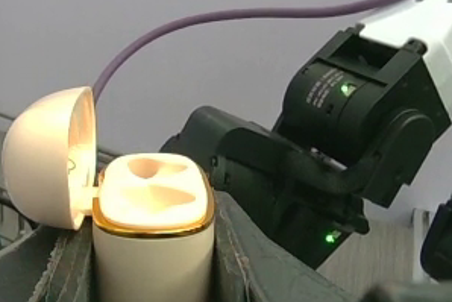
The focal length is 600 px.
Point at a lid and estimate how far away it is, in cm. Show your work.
Pixel: (49, 155)
Endpoints: (49, 96), (49, 225)
Size in the image = 225 − 96 = 129 px
Real size ≈ 2.3 cm
Distance from the camera = focal length × real size ÷ size in the image = 600 × 2.3 ÷ 129 = 10.7 cm
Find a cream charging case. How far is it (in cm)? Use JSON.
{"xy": [150, 208], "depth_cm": 10.8}
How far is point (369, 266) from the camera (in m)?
0.662
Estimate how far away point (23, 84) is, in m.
0.968
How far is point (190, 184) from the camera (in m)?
0.117
